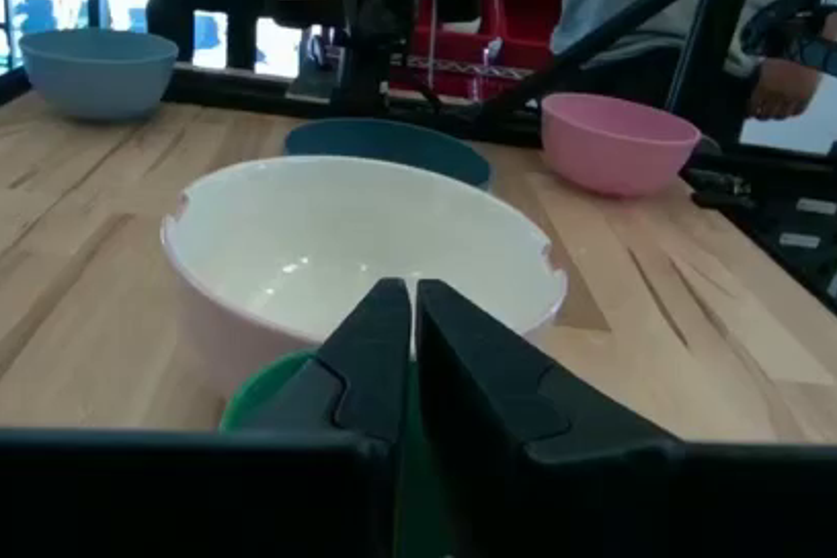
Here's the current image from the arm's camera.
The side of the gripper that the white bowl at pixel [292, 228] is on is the left.
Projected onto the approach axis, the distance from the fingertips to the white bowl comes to 24.8 cm.
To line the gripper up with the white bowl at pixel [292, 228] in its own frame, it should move 4.1 cm left and 8.9 cm down.
